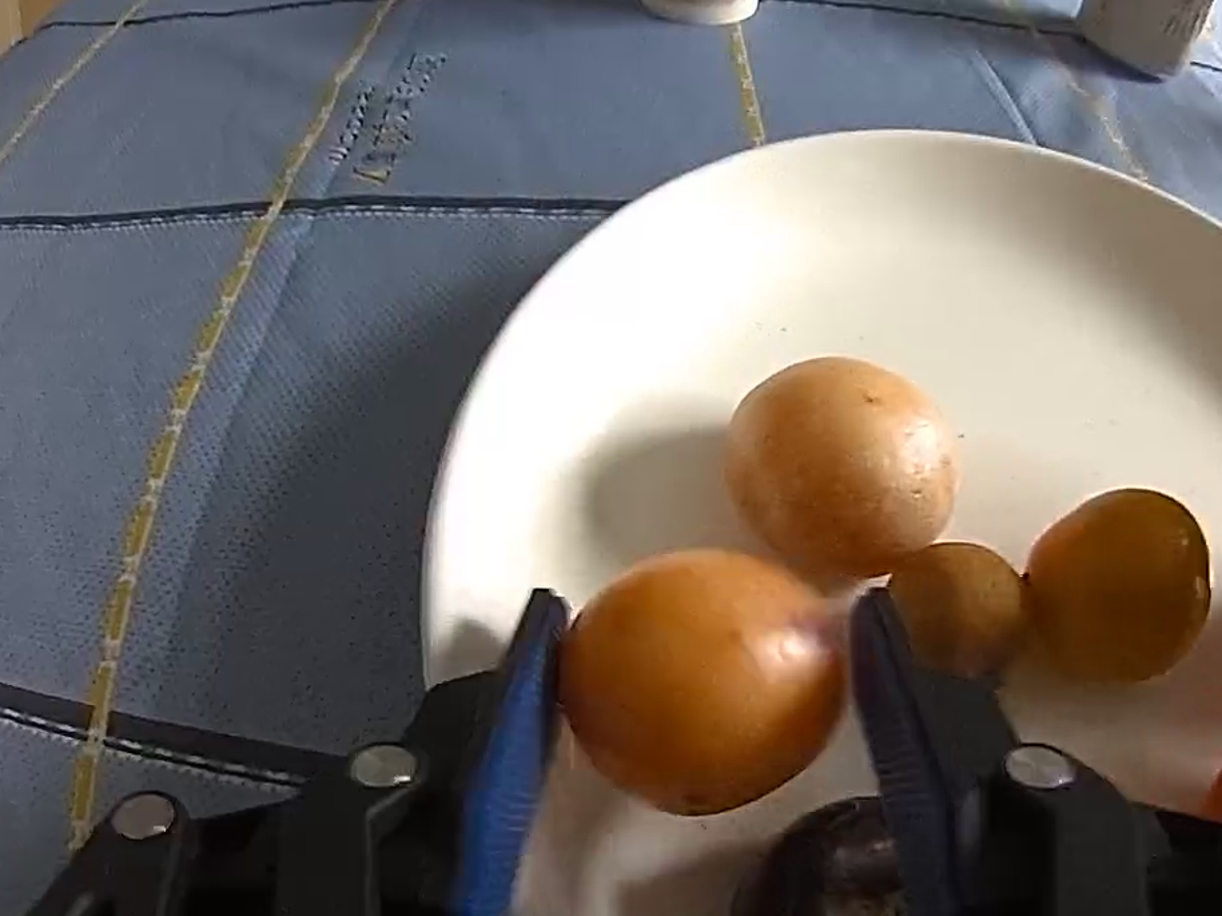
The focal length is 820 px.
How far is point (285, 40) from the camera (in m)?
0.29
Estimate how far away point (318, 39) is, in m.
0.30
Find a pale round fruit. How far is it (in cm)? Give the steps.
Location: (840, 465)
Edges: (776, 371), (905, 557)
Size in pixels = √((905 − 776)² + (557 − 371)²) = 226 px
Real size ≈ 4.2 cm
Depth = focal length × real size / size in pixels = 820 × 4.2 / 226 = 15.2 cm
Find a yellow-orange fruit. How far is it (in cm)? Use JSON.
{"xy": [704, 700], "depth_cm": 9.6}
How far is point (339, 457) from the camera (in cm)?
17.5
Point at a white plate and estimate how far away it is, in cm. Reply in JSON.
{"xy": [986, 238], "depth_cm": 21.8}
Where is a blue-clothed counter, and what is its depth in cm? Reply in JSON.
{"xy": [186, 278], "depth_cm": 20.5}
